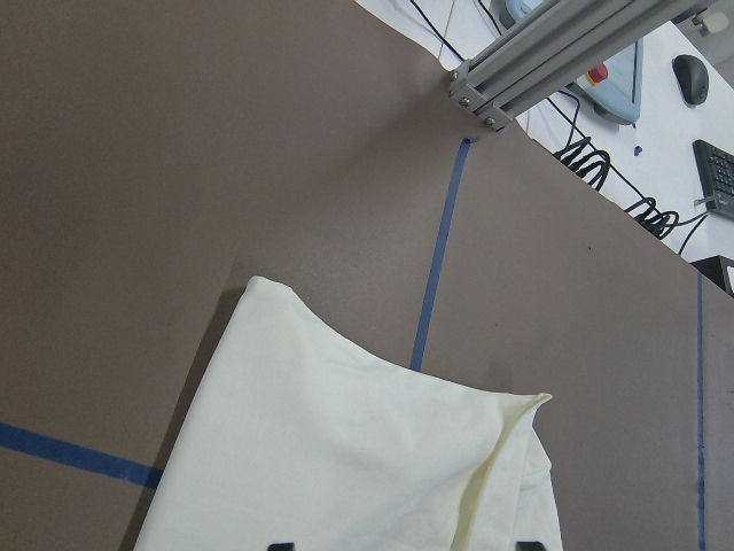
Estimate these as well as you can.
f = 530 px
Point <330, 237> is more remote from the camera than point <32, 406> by 123mm.
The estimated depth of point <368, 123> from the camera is 434mm.
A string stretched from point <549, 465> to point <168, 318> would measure 327mm.
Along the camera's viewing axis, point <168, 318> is 311mm out.
